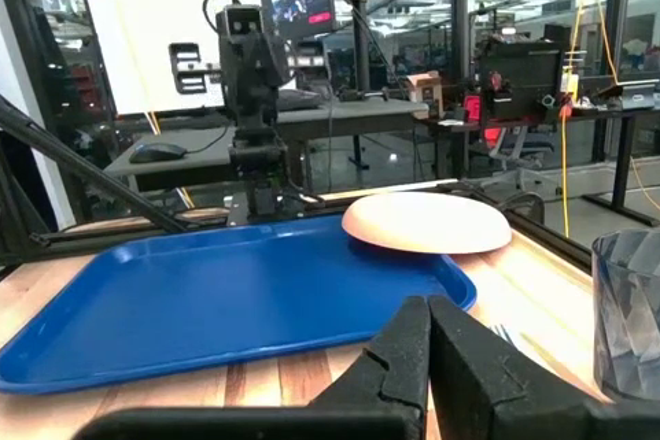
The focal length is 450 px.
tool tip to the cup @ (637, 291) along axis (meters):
0.165
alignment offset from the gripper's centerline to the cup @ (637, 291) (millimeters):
right by 153 and down by 81
